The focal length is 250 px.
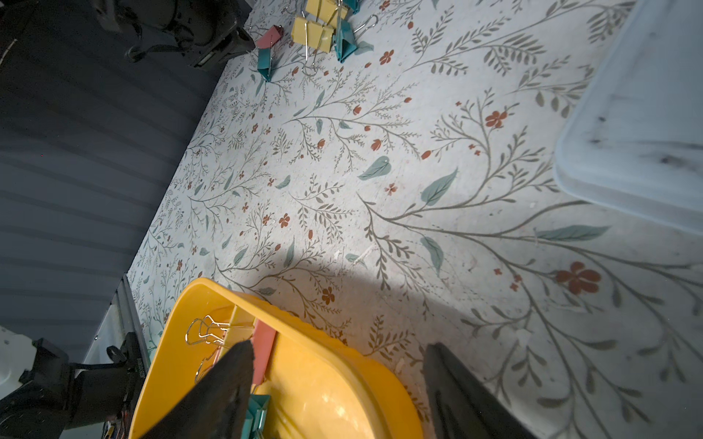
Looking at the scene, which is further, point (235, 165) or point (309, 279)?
point (235, 165)

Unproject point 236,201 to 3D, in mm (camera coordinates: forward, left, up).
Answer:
(370, 156, 20)

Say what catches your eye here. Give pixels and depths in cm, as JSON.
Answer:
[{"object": "lone teal clip", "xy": [264, 62], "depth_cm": 42.3}]

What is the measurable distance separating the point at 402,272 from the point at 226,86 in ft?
1.887

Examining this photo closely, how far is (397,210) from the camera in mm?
201

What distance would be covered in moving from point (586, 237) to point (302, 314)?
0.672 feet

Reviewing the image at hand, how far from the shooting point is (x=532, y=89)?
166 mm

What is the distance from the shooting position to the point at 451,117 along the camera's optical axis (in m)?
0.196

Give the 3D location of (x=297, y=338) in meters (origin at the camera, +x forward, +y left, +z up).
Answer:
(0.138, 0.024, -0.064)

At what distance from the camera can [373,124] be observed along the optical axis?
0.246 meters

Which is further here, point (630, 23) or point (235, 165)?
point (235, 165)

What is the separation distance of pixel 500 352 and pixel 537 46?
19.1 cm

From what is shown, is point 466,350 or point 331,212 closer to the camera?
point 466,350

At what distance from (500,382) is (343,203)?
16.5 cm

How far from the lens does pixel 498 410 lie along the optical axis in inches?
2.41

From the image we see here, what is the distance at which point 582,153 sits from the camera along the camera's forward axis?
116 millimetres

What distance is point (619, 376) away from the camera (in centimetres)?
10.9

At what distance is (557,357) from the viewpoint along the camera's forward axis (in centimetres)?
12.2
